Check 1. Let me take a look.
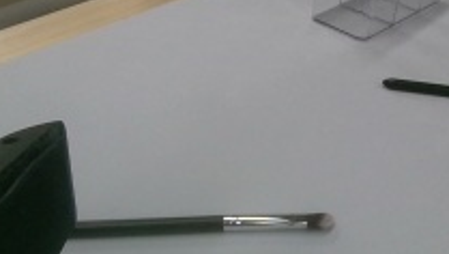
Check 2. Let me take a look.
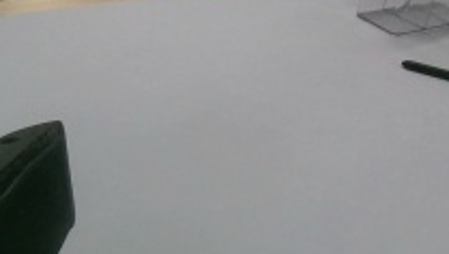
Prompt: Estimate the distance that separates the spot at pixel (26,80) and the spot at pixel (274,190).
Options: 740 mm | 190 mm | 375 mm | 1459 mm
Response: 190 mm

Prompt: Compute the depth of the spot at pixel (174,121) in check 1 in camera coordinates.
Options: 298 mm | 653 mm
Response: 298 mm

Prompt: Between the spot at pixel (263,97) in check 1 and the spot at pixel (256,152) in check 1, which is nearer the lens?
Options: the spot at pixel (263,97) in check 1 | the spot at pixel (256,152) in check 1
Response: the spot at pixel (256,152) in check 1

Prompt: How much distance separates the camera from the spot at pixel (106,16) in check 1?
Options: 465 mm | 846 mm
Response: 465 mm

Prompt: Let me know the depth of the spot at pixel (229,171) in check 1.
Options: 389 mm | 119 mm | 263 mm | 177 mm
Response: 263 mm

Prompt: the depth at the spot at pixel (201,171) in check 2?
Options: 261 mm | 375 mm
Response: 261 mm

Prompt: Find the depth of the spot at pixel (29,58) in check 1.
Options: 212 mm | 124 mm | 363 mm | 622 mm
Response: 363 mm

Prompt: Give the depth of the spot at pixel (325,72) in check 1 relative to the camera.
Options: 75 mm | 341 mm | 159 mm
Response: 341 mm

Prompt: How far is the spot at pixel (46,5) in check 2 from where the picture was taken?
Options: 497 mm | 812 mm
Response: 497 mm

